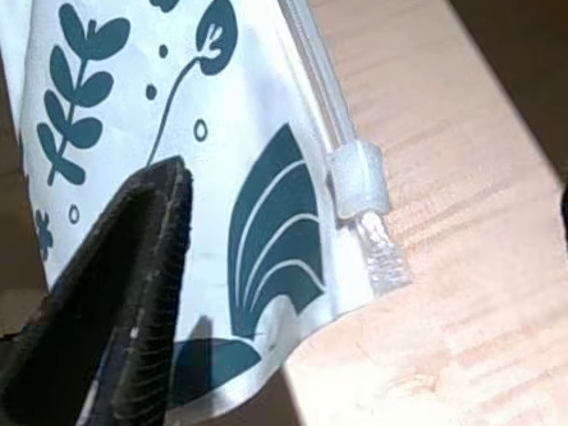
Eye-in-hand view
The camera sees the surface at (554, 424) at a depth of 31.5 cm.
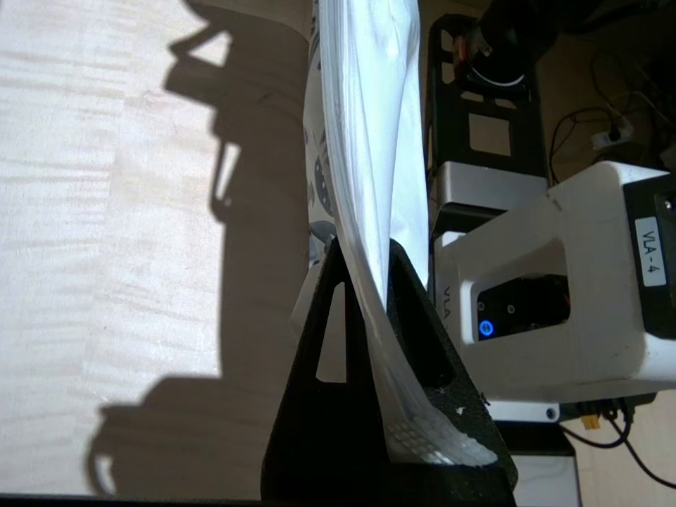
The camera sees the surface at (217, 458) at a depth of 25.4 cm.
